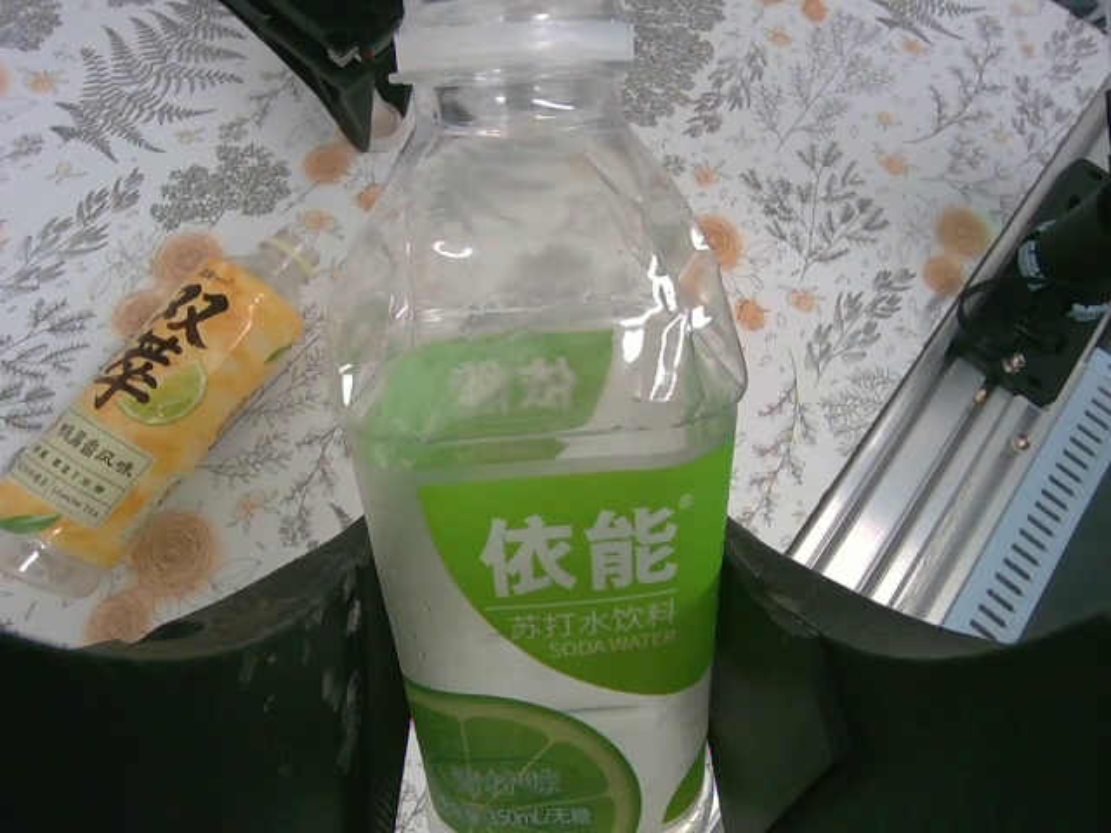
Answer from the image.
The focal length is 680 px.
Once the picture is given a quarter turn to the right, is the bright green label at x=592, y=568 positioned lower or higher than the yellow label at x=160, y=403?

Lower.

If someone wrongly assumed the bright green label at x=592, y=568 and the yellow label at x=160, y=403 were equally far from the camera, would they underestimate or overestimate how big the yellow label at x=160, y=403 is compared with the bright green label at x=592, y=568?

Underestimate.

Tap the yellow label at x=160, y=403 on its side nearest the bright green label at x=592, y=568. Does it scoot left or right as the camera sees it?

Left.

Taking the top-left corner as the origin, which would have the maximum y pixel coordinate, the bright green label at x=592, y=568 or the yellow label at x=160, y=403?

The bright green label.

